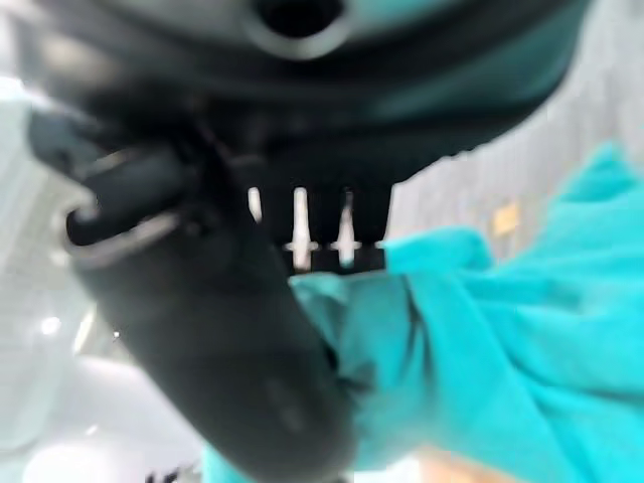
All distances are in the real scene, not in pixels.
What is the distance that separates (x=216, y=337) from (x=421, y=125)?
0.065m

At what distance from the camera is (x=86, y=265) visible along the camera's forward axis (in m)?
0.058

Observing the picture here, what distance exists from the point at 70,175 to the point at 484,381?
125 millimetres

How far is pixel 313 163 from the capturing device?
7.1cm

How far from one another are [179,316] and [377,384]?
0.062 metres

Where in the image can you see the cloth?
(502,352)

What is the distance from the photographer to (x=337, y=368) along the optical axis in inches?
3.62

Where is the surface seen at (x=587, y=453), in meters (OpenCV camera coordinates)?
(0.087, 0.066, 0.098)

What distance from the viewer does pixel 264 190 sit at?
84 millimetres

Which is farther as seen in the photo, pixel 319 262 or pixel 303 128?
pixel 319 262

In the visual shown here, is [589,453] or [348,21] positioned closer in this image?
[348,21]

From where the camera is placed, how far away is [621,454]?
94 mm

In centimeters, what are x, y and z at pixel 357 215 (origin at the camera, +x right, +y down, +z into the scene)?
(1.2, -1.2, 9.7)

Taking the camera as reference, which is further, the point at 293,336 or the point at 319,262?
the point at 319,262

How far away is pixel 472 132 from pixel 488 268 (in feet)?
0.206

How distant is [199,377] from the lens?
0.071m

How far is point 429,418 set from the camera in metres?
0.098

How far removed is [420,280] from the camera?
104mm
